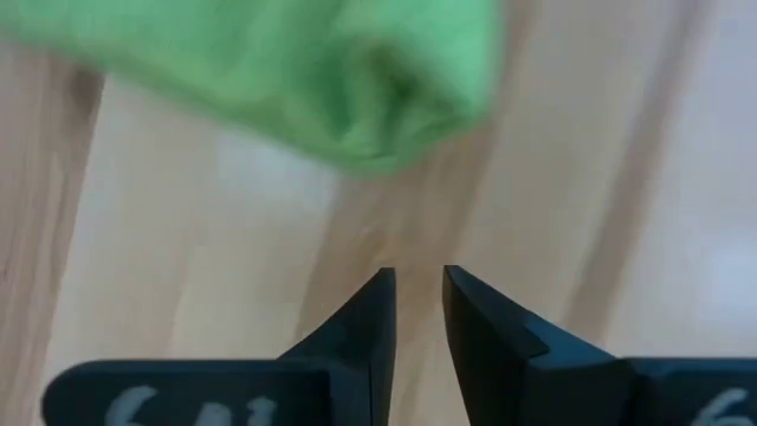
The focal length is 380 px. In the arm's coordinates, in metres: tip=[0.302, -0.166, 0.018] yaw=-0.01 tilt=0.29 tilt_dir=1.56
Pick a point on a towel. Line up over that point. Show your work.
Towel: pixel (356, 83)
Where the gripper would land: (410, 265)
Gap right in the image ≈ -0.018 m
Gap up in the image ≈ 0.063 m
Image right, in the arm's axes = (cos(yaw), sin(yaw)) = (cos(-0.01), sin(-0.01)) = (1.000, -0.010)
Image up, in the arm's axes = (-sin(yaw), cos(yaw)) = (0.010, 1.000)
Move = gap right * image right + gap up * image up = -0.018 * (1.000, -0.010) + 0.063 * (0.010, 1.000) = (-0.017, 0.063) m
New position = tip + move = (0.302, -0.166) + (-0.017, 0.063) = (0.285, -0.103) m
Distance to move = sqrt((-0.017)^2 + 0.063^2) = 0.065 m
Lined up to begin with (within 0.02 m)? 0.065 >= 0.02, so no
